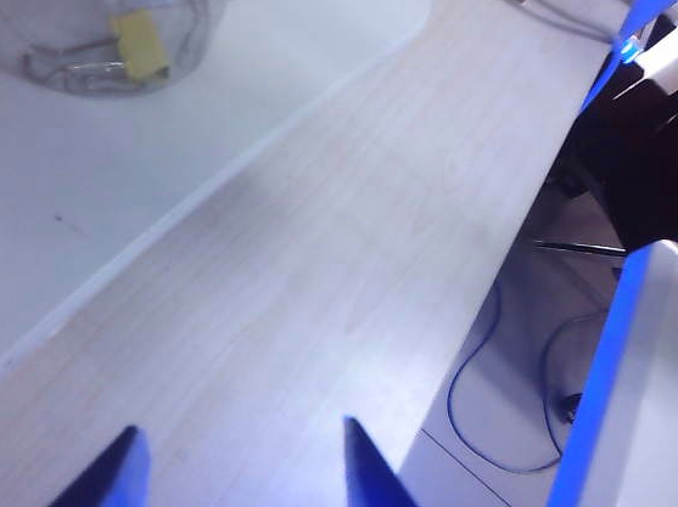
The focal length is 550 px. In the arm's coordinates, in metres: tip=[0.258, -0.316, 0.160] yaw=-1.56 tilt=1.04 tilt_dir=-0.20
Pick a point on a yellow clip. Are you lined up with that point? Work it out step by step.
Yellow clip: at (144, 54)
Spot straight below the gripper: (142, 478)
Gap right in the image ≈ -0.030 m
Gap up in the image ≈ 0.150 m
Image right, in the arm's axes = (cos(yaw), sin(yaw)) = (cos(-1.56), sin(-1.56)) = (0.011, -1.000)
Image up, in the arm's axes = (-sin(yaw), cos(yaw)) = (1.000, 0.011)
Move = gap right * image right + gap up * image up = -0.030 * (0.011, -1.000) + 0.150 * (1.000, 0.011) = (0.150, 0.032) m
Goal = tip + move = (0.258, -0.316) + (0.150, 0.032) = (0.408, -0.284) m
Length of the move = sqrt(0.150^2 + 0.032^2) = 0.153 m
Lined up (within 0.02 m)? 0.153 >= 0.02, so no
